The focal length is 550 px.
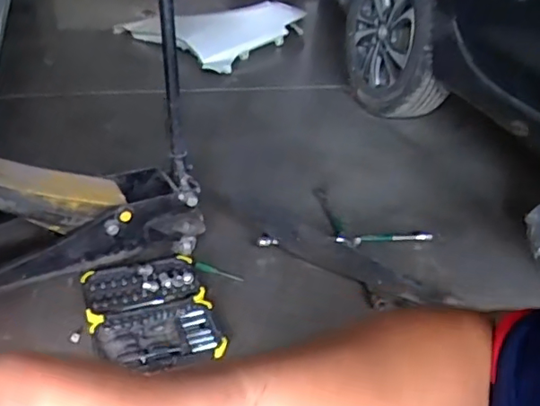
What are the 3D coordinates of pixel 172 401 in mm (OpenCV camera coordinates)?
(-36, 73, 204)

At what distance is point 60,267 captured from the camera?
1299mm

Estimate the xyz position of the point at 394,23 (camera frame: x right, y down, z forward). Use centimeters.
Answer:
(46.8, -67.4, 208.6)

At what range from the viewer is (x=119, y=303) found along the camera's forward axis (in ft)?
4.047

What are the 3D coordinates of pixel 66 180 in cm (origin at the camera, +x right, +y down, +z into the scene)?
(-47.9, -5.4, 130.6)

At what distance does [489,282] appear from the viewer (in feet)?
4.715

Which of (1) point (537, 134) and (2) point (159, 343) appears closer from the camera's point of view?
(2) point (159, 343)

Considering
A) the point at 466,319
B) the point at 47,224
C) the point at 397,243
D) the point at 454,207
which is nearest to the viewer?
the point at 466,319

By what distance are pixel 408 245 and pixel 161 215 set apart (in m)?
0.691

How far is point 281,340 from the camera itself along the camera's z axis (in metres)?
1.245

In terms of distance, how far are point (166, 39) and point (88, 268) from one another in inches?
22.39

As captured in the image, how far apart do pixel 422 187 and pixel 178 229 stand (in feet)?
2.739

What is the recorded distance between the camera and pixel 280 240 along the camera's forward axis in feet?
4.758

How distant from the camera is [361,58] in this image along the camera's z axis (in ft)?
7.946

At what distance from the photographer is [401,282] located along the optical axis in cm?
136.4

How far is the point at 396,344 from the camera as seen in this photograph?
30.8 cm

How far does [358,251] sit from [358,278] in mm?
88

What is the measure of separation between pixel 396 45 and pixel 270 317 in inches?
49.95

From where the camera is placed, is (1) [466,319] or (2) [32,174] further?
(2) [32,174]

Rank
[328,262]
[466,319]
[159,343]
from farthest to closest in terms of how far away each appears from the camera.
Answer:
[328,262] → [159,343] → [466,319]

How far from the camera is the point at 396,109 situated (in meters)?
2.159

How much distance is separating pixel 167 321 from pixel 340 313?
406mm

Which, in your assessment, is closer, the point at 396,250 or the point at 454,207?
the point at 396,250
